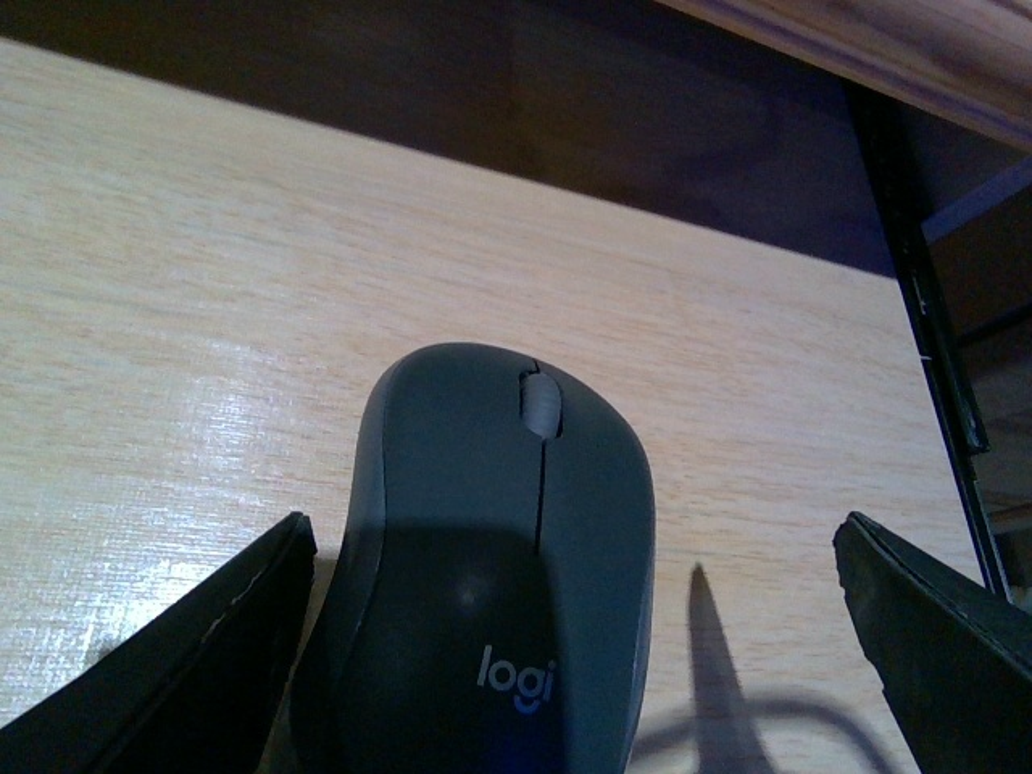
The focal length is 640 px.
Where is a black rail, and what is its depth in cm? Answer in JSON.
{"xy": [927, 308], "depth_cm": 21.6}
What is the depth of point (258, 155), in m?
0.154
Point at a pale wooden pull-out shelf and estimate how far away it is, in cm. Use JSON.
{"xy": [212, 274], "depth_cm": 13.7}
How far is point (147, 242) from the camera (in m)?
0.135
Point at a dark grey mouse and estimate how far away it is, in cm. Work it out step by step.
Location: (486, 550)
Edge pixels: (341, 554), (651, 574)
Size in the image = √((651 - 341)² + (574 - 554)²) = 311 px
Real size ≈ 4.8 cm
Depth = focal length × real size / size in the image = 640 × 4.8 / 311 = 9.9 cm
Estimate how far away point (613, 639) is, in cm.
9.4
